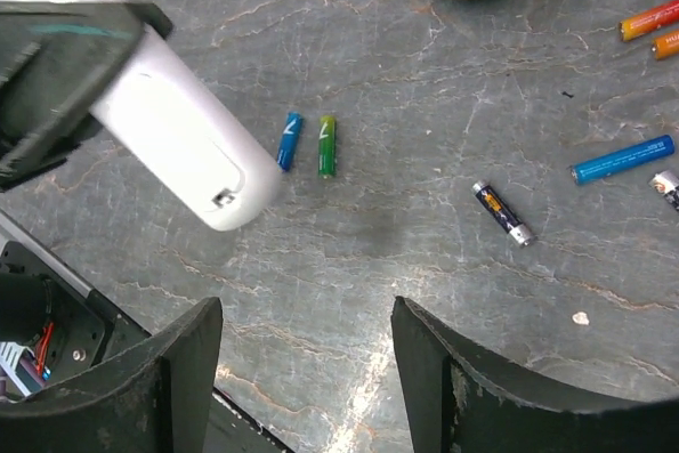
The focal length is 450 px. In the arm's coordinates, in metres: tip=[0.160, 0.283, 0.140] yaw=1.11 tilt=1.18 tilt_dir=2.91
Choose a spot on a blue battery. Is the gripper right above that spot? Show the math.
Blue battery: pixel (649, 151)
Spot straight below the gripper: (416, 331)
Error right in the image ≈ 0.122 m
Error up in the image ≈ 0.077 m
Image right, in the arm's axes = (cos(yaw), sin(yaw)) = (cos(1.11), sin(1.11)) = (0.445, 0.896)
Image up, in the arm's axes = (-sin(yaw), cos(yaw)) = (-0.896, 0.445)
Move = error right × image right + error up × image up = 0.122 × (0.445, 0.896) + 0.077 × (-0.896, 0.445) = (-0.015, 0.144) m
New position = tip + move = (0.160, 0.283) + (-0.015, 0.144) = (0.145, 0.427) m
Distance to move = √((-0.015)² + 0.144²) = 0.145 m
Lined up (within 0.02 m)? 0.145 ≥ 0.02, so no
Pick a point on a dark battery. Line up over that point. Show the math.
Dark battery: pixel (485, 192)
Spot straight below the gripper: (416, 331)
Error right in the image ≈ 0.047 m
Error up in the image ≈ 0.071 m
Image right, in the arm's axes = (cos(yaw), sin(yaw)) = (cos(1.11), sin(1.11)) = (0.445, 0.896)
Image up, in the arm's axes = (-sin(yaw), cos(yaw)) = (-0.896, 0.445)
Move = error right × image right + error up × image up = 0.047 × (0.445, 0.896) + 0.071 × (-0.896, 0.445) = (-0.043, 0.074) m
New position = tip + move = (0.160, 0.283) + (-0.043, 0.074) = (0.117, 0.357) m
Distance to move = √((-0.043)² + 0.074²) = 0.086 m
Lined up to begin with (within 0.02 m)? 0.086 ≥ 0.02, so no
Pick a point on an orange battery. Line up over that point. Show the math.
Orange battery: pixel (657, 17)
Spot straight below the gripper: (416, 331)
Error right in the image ≈ 0.135 m
Error up in the image ≈ 0.145 m
Image right, in the arm's axes = (cos(yaw), sin(yaw)) = (cos(1.11), sin(1.11)) = (0.445, 0.896)
Image up, in the arm's axes = (-sin(yaw), cos(yaw)) = (-0.896, 0.445)
Move = error right × image right + error up × image up = 0.135 × (0.445, 0.896) + 0.145 × (-0.896, 0.445) = (-0.070, 0.185) m
New position = tip + move = (0.160, 0.283) + (-0.070, 0.185) = (0.090, 0.468) m
Distance to move = √((-0.070)² + 0.185²) = 0.198 m
Lined up to begin with (within 0.02 m)? 0.198 ≥ 0.02, so no
